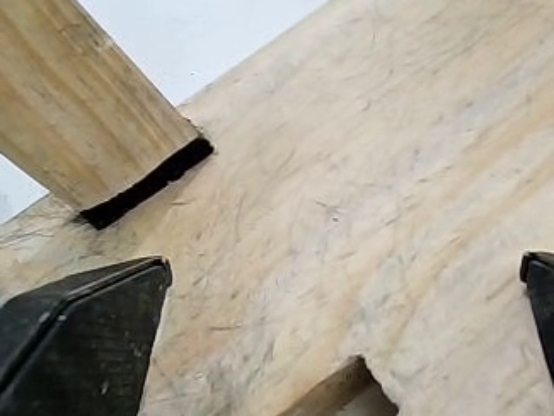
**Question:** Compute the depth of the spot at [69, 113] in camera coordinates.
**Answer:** 140 mm.

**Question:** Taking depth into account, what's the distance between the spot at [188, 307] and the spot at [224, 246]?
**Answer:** 17 mm.

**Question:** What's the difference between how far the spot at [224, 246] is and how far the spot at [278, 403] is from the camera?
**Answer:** 33 mm.

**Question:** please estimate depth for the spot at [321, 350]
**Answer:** 101 mm.

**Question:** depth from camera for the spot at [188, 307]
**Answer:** 124 mm.

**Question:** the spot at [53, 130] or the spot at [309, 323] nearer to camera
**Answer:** The spot at [309, 323].

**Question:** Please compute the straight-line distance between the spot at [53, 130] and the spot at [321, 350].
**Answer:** 88 mm.

